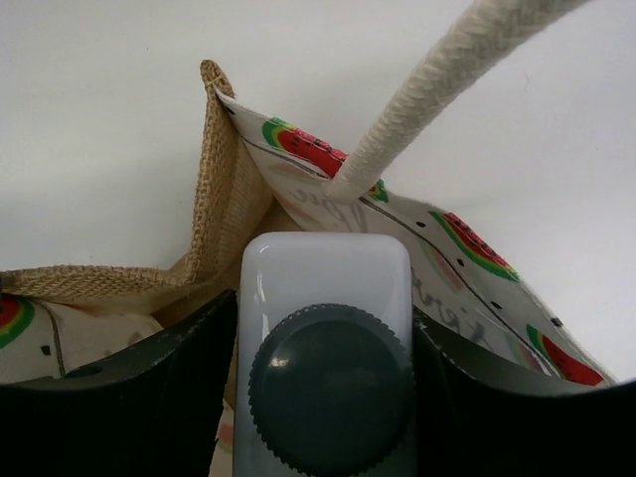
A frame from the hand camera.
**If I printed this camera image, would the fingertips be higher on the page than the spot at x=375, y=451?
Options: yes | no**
yes

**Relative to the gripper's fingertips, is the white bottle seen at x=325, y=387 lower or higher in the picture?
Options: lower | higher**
lower

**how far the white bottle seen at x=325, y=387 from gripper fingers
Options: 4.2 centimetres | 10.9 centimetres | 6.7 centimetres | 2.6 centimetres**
6.7 centimetres

